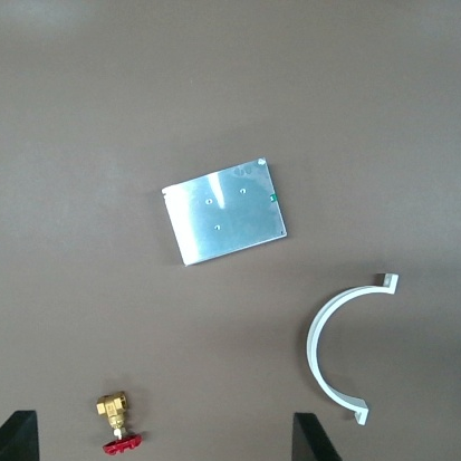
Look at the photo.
[request] which way to nudge the arm for the silver plate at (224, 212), left or right
Answer in a sentence.
[reply] I'd say right.
[request] In image space from the wrist cam, does the gripper go up or down toward the silver plate? Answer in a sentence.
[reply] Go up.
[request] How far does the hand need to go straight ahead to be even with the silver plate? Answer in centimeters. Roughly is fine. Tell me briefly.
[reply] 37 centimetres.
